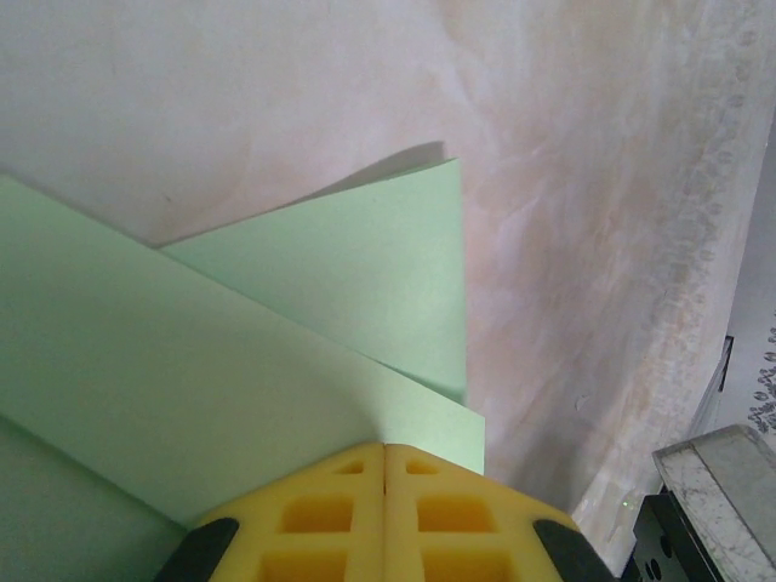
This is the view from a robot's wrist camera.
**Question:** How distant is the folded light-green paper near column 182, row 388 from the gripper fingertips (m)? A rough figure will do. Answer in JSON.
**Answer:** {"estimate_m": 0.05}

